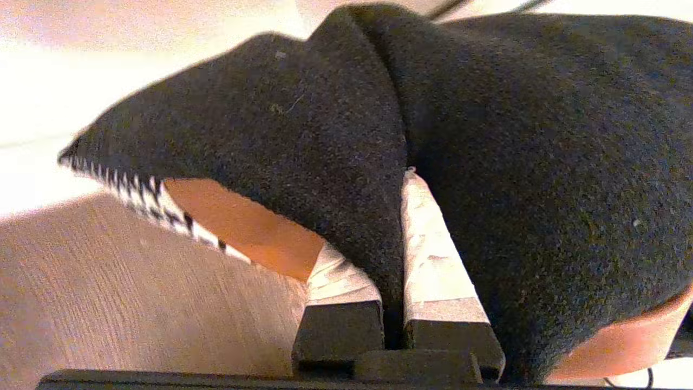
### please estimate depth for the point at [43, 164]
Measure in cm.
55.2 centimetres.

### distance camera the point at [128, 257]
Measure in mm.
639 millimetres.

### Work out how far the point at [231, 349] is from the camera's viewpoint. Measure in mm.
719 millimetres.

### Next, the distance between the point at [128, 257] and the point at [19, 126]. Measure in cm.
26.5 centimetres.

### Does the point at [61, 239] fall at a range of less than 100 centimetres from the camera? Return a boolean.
True

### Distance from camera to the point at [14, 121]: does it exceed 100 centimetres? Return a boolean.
False

